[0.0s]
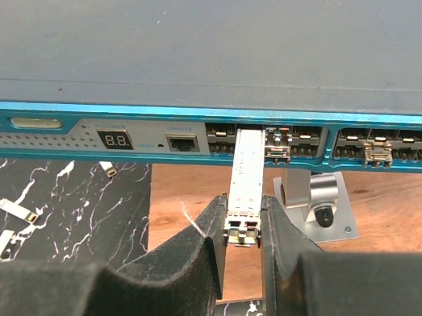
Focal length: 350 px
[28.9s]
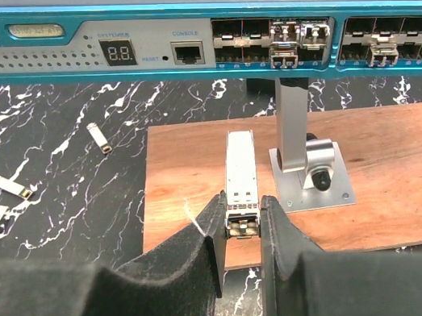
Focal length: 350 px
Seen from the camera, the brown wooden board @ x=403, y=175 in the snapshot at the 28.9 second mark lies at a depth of 0.446 m.
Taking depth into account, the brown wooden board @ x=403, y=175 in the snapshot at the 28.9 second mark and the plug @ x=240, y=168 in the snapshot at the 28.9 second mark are 0.388 m apart.
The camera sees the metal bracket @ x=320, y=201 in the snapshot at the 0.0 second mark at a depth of 0.404 m.
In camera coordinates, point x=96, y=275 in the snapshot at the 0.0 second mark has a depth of 0.037 m.
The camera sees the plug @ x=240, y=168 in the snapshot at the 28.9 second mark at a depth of 0.150 m.
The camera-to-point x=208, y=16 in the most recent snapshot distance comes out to 0.163 m.
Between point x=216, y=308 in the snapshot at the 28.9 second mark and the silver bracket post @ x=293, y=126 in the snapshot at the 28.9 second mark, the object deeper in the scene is the silver bracket post @ x=293, y=126 in the snapshot at the 28.9 second mark.
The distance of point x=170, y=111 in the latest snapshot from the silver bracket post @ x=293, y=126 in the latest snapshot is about 0.252 m.
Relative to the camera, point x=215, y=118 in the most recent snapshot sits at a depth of 0.548 m.
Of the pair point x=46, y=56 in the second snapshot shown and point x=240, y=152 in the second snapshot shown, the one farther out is point x=46, y=56 in the second snapshot shown.
